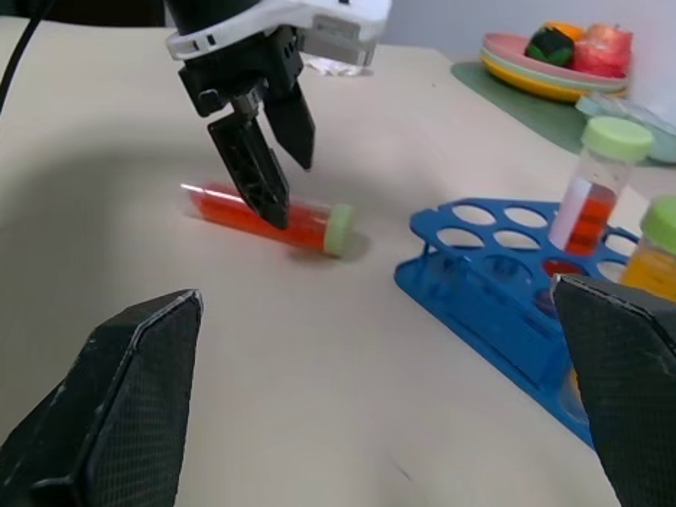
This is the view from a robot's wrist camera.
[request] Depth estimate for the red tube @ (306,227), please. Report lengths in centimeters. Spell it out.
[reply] thirty-six centimetres
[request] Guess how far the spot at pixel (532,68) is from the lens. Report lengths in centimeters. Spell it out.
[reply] seventy-one centimetres
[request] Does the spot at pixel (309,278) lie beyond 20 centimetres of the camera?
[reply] yep
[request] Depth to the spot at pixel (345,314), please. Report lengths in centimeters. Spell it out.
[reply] thirty-three centimetres
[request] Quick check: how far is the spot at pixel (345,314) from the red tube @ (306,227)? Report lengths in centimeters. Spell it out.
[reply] seven centimetres
